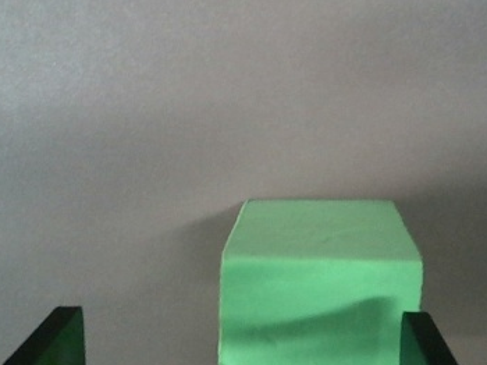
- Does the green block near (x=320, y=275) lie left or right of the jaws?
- right
